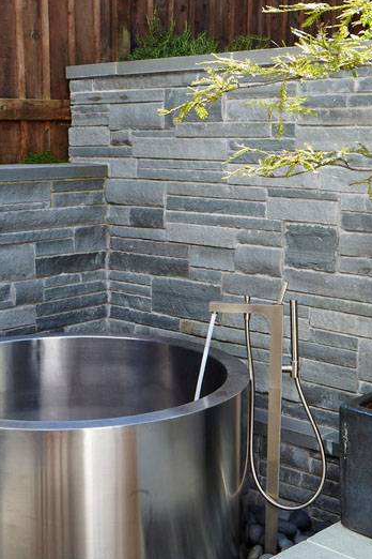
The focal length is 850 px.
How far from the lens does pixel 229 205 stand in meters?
3.21

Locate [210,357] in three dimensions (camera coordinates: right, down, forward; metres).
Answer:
(0.08, 0.26, 2.92)

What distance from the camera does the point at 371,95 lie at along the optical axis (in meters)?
2.75

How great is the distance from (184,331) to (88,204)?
678 millimetres

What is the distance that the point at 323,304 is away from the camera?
2957 mm

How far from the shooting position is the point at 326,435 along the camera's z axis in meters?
2.84

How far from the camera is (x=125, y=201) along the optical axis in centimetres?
359

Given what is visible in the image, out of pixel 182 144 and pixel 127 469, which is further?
pixel 182 144

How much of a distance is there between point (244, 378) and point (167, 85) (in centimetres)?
127

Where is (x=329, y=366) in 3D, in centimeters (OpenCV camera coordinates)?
(50, 30, 297)

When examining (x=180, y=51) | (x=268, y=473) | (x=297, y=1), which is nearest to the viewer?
(x=268, y=473)

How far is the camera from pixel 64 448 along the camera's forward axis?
223cm

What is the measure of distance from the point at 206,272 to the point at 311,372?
0.59m

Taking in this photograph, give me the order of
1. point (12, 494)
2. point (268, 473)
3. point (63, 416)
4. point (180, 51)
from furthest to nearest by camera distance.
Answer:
point (180, 51), point (63, 416), point (268, 473), point (12, 494)

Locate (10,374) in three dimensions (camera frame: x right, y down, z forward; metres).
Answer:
(-0.64, 0.34, 3.06)

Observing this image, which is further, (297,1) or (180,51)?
(297,1)

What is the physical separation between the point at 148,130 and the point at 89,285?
27.6 inches

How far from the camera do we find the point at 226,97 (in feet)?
10.4

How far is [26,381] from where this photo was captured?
3.10 meters

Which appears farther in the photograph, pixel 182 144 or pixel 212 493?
pixel 182 144

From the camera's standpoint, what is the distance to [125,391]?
10.4 feet

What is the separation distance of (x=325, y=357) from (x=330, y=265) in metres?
0.32

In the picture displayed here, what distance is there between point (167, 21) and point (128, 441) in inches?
95.8
